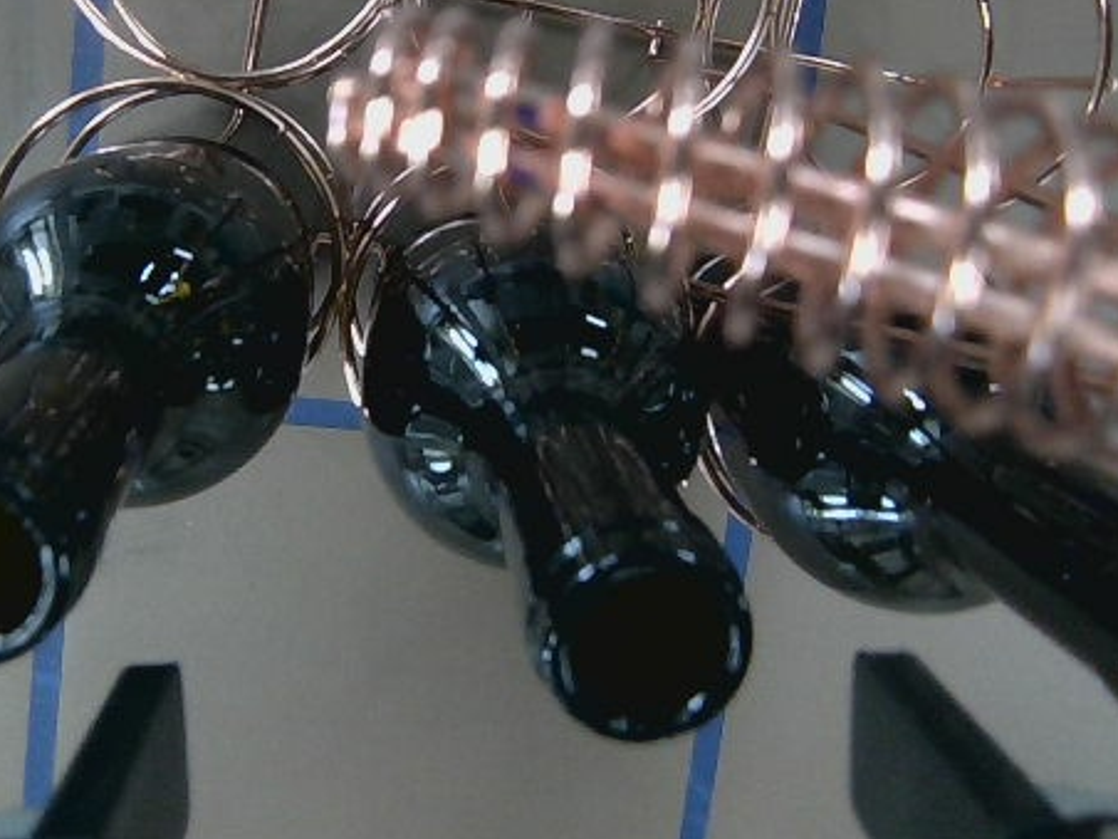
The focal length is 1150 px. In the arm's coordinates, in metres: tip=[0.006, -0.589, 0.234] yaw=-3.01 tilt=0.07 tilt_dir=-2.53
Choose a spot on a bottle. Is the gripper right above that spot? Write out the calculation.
Bottle: at (127, 325)
Where the gripper would land: (468, 538)
Error right in the image ≈ -0.059 m
Error up in the image ≈ 0.047 m
Image right, in the arm's axes = (cos(yaw), sin(yaw)) = (cos(-3.01), sin(-3.01)) = (-0.991, -0.131)
Image up, in the arm's axes = (-sin(yaw), cos(yaw)) = (0.131, -0.991)
Move = error right × image right + error up × image up = -0.059 × (-0.991, -0.131) + 0.047 × (0.131, -0.991) = (0.065, -0.039) m
New position = tip + move = (0.006, -0.589) + (0.065, -0.039) = (0.071, -0.628) m
Length of the move = √(0.065² + (-0.039)²) = 0.076 m
Lined up (within 0.02 m)? 0.076 ≥ 0.02, so no
